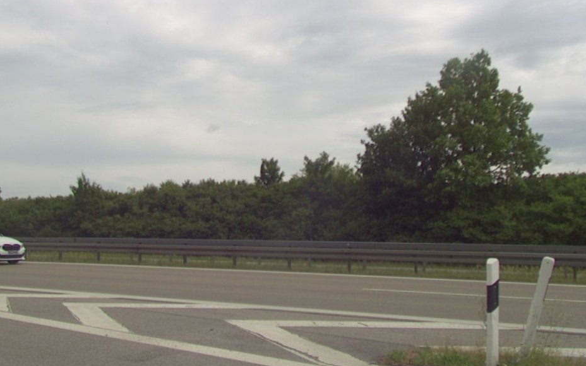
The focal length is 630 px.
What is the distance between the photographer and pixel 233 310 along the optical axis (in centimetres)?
1024

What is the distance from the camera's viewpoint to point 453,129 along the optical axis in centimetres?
3805

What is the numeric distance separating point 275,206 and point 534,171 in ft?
52.5

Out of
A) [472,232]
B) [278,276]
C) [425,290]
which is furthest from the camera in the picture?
[472,232]

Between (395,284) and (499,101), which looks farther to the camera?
(499,101)

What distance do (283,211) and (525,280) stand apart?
2634cm

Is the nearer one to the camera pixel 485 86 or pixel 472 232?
pixel 472 232

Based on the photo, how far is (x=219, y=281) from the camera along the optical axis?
1594 cm

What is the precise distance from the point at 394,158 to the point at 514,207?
300 inches

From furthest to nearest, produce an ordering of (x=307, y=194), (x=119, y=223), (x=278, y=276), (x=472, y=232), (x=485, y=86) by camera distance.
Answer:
(x=119, y=223) → (x=307, y=194) → (x=485, y=86) → (x=472, y=232) → (x=278, y=276)

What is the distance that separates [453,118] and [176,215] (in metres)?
20.2

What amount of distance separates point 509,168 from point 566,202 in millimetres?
4389

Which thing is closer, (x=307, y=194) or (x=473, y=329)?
(x=473, y=329)

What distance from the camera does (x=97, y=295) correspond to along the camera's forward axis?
39.7 ft

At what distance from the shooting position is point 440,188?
37.3 m

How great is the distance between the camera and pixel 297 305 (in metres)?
11.0

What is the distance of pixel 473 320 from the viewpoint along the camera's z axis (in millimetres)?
9550

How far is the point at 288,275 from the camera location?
18.4 metres

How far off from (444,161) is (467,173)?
4.69ft

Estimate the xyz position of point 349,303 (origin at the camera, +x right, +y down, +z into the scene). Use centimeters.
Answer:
(98, 210, 1134)

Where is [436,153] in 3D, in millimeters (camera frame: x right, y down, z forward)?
(7997, -1607, 37367)

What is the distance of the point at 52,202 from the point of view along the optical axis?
5272 cm

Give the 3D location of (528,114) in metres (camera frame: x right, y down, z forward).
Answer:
(13.85, -3.91, 39.94)
